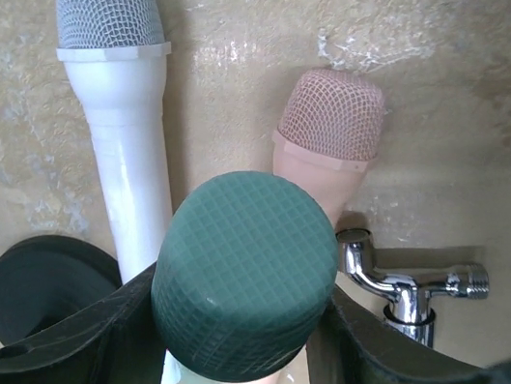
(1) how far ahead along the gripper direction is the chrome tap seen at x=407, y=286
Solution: Around 0.034 metres
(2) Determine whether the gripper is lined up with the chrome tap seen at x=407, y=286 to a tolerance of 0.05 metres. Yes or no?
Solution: No
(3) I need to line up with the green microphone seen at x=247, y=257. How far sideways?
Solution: Right by 0.005 metres
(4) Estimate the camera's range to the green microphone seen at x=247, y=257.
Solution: Around 0.094 metres
